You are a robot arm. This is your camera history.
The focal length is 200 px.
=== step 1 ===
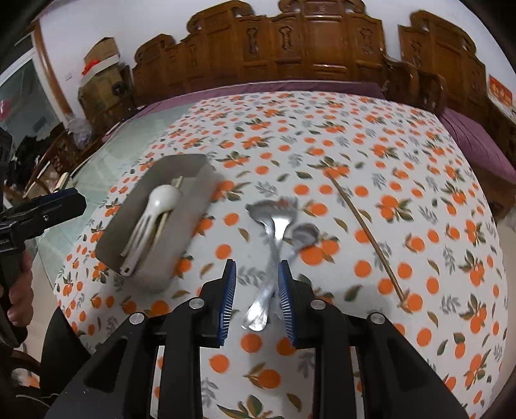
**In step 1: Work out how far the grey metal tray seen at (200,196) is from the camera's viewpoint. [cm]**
26.9 centimetres

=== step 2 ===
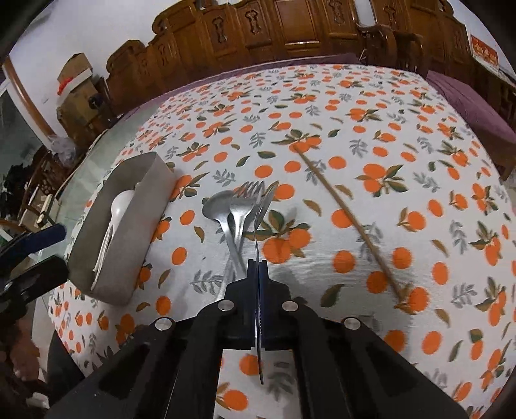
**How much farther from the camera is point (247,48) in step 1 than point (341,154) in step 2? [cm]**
72.8 centimetres

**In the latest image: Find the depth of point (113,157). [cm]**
46.9 centimetres

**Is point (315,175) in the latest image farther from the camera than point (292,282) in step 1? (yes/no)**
yes

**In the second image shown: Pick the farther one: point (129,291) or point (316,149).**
point (316,149)

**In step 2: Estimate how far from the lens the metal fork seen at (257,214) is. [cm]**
20.2 centimetres

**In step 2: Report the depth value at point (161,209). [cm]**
24.2 centimetres

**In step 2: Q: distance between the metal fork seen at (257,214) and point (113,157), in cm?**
54.2 centimetres

